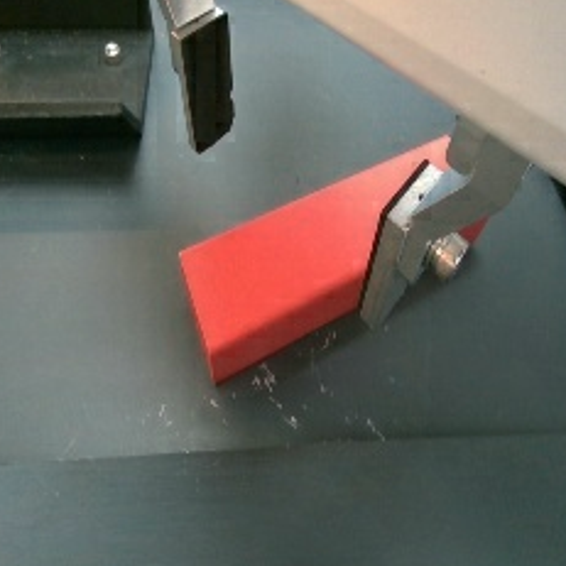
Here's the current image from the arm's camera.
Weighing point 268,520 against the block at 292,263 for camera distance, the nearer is point 268,520.
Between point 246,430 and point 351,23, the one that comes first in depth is point 351,23.
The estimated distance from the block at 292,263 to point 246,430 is 6cm.
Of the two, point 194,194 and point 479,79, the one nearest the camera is point 479,79.
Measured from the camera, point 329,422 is 17cm away.
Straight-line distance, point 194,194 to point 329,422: 12cm.
